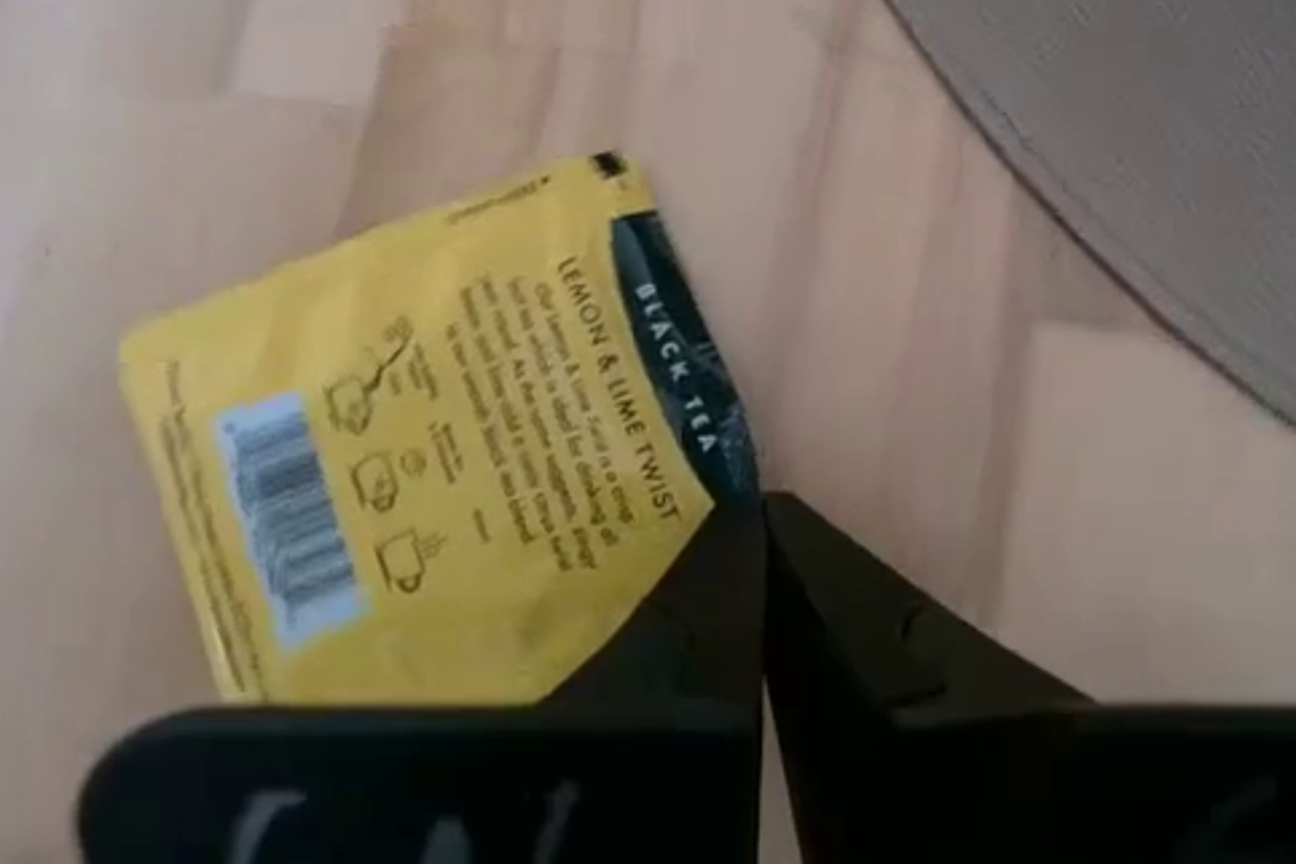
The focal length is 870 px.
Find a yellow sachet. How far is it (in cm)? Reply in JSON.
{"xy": [441, 422], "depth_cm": 10.8}
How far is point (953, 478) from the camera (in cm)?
10.9
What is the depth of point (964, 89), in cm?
11.6
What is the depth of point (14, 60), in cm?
12.6
